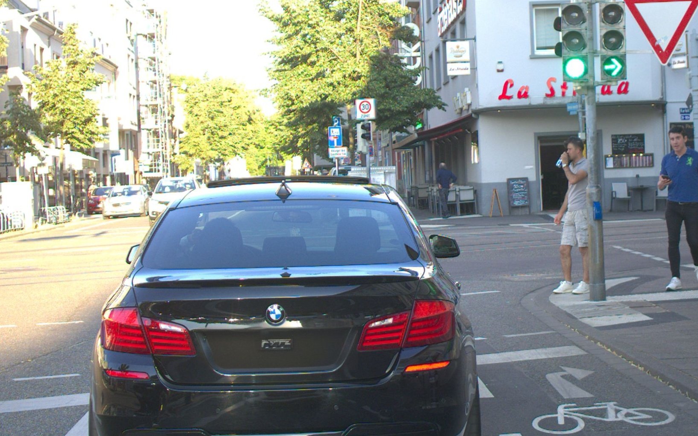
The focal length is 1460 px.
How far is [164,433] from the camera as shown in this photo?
6.10 metres

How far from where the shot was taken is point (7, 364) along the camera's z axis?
12.1 m

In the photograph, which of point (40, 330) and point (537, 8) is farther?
point (537, 8)

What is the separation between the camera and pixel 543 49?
1741 inches

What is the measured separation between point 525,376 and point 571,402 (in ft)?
3.89

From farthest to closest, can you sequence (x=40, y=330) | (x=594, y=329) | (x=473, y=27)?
(x=473, y=27)
(x=40, y=330)
(x=594, y=329)

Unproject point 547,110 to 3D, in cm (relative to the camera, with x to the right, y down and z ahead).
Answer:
(600, -322, 4424)

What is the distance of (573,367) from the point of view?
10.8m

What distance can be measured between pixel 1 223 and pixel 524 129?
16.1 meters

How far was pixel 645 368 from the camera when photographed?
34.8 ft

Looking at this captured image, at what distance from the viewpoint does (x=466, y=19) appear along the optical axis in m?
50.4

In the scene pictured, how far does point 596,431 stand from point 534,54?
3670 cm

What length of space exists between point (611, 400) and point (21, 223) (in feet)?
131

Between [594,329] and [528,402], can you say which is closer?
[528,402]

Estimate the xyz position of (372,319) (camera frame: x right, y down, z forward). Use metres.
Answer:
(0.10, 0.42, 6.21)

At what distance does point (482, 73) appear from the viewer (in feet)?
146

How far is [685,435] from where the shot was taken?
26.3 feet

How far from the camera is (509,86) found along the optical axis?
44.2 metres

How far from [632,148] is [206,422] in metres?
39.4

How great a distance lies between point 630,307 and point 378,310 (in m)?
9.11

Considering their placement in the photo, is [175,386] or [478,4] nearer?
[175,386]

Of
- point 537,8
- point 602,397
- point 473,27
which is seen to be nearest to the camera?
point 602,397

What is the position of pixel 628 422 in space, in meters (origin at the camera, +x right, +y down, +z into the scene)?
(1.61, 1.18, 8.46)
